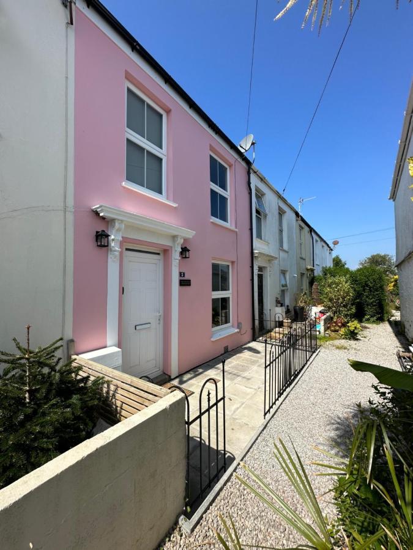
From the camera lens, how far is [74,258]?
3402 mm

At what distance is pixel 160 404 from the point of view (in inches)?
76.8

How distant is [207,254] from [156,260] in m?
1.70

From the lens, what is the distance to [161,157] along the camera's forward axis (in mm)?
5148

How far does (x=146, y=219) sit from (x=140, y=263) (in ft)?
3.03

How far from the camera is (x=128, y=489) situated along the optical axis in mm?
1639

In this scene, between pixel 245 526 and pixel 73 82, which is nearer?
pixel 245 526

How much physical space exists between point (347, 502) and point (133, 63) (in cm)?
700

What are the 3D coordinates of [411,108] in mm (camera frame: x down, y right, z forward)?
(-4131, 5079, 5688)

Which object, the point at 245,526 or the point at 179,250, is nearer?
the point at 245,526

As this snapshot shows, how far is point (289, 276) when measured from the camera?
41.8 ft

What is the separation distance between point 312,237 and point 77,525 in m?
20.4

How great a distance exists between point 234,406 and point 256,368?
6.24 feet

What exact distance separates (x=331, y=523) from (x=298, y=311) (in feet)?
33.1

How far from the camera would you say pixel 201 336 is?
19.3 feet

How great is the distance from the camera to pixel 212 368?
220 inches

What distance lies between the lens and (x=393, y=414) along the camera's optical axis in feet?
7.45

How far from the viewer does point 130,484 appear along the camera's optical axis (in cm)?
165

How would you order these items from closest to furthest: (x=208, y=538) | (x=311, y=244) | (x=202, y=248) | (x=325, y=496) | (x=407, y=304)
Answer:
(x=208, y=538) < (x=325, y=496) < (x=202, y=248) < (x=407, y=304) < (x=311, y=244)

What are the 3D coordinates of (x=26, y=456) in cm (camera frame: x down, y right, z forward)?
(127, -126, 160)

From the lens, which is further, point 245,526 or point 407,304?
point 407,304

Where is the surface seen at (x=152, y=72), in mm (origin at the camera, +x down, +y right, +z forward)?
(-4263, -1132, 4824)

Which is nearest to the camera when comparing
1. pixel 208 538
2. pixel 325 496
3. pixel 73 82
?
pixel 208 538
